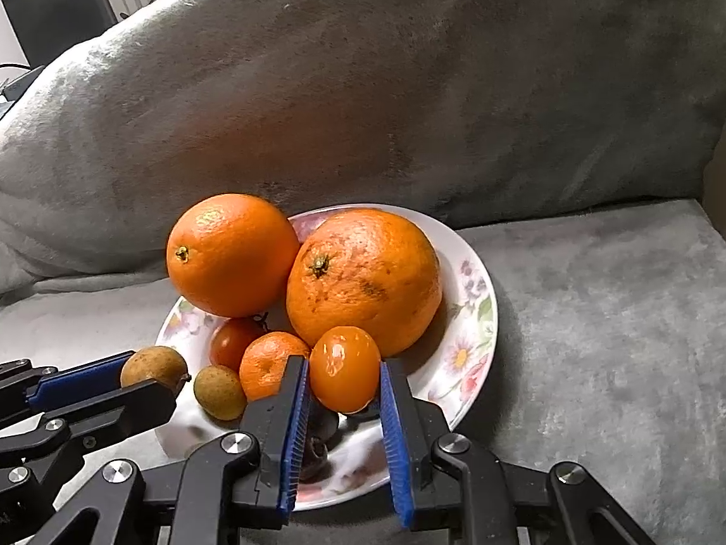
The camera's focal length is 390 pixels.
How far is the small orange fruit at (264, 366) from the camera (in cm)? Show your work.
True size ~ 3.4 cm
Edge pixels: (243, 390), (293, 335)
Size in the image = sqrt((293 - 243)**2 + (390 - 335)**2) = 74 px
Depth = focal length * true size / size in the image = 390 * 3.4 / 74 = 17.9 cm
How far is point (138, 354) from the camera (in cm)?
14.3
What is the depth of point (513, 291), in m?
0.193
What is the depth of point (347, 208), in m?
0.239
